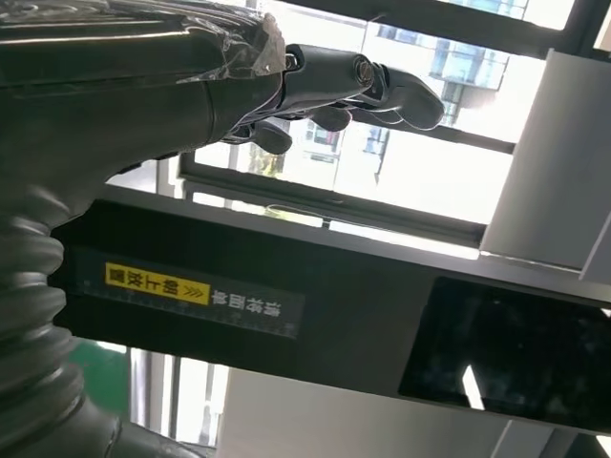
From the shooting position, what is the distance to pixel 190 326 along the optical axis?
35.5 centimetres

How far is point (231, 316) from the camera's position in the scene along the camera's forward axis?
0.347 meters

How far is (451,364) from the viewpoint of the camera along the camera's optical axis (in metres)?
0.339

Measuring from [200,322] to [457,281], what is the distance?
0.213 m

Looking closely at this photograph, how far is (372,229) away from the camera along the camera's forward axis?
2237 millimetres

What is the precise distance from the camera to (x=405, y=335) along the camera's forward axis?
33.3 centimetres

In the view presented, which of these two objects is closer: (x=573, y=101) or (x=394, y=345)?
(x=394, y=345)

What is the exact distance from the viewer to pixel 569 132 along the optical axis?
5.755 ft

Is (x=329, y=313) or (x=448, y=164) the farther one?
(x=448, y=164)

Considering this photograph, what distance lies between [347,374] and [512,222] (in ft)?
6.075

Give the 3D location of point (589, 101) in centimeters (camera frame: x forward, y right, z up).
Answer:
(170.1, 125.0, 56.1)

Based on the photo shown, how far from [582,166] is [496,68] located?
2.013ft

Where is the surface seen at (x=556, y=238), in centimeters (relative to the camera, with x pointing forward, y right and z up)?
(189.8, 121.7, -4.5)

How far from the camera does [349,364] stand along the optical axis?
35.0cm

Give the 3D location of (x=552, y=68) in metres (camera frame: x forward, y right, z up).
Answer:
(1.706, 1.081, 0.705)

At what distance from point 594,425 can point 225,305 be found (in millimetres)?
346

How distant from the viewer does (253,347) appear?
35.5cm

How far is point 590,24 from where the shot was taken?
170.4cm

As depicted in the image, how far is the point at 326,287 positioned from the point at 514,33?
6.493ft

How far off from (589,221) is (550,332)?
6.288 feet
